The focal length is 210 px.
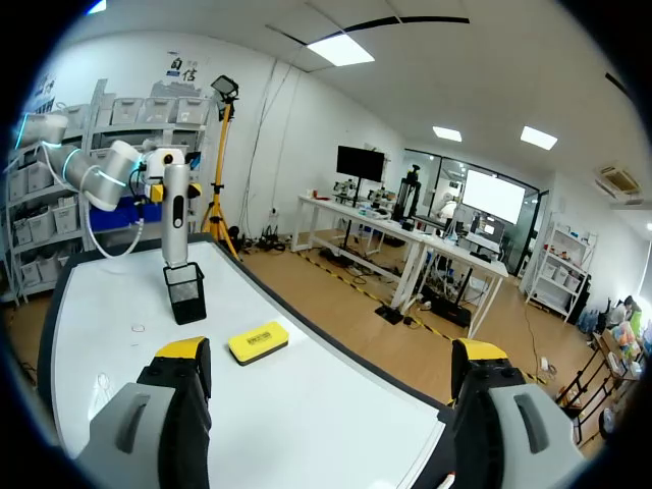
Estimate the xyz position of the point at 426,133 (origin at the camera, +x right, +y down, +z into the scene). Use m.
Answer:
(2.299, -2.790, 4.291)

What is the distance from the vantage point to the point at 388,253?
11.763ft

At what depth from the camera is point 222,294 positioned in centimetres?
46.5

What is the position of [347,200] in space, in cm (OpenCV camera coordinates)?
(22.9, -67.6, 290.0)

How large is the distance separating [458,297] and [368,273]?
1.151m

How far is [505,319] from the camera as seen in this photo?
2.008 meters

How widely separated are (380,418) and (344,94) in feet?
13.703

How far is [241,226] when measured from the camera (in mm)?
2705

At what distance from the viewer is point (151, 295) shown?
0.371 m

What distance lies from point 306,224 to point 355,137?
6.456ft

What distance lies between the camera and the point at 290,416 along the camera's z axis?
235 millimetres

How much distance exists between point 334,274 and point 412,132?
4.360m

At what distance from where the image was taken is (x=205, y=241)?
71.9 centimetres

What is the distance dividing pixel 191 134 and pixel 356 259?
7.685 feet

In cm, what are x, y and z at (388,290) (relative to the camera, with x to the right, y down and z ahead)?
(63.7, 46.0, 229.8)

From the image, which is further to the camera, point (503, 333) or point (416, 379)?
point (503, 333)

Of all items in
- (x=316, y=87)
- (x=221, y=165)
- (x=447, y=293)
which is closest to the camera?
(x=221, y=165)

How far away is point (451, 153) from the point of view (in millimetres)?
4653

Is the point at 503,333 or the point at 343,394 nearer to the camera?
the point at 343,394

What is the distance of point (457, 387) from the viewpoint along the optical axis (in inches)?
2.61

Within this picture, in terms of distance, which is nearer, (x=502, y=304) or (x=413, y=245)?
(x=413, y=245)

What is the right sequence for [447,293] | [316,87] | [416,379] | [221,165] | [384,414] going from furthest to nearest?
[316,87], [447,293], [221,165], [416,379], [384,414]

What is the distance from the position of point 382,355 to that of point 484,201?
1.631m
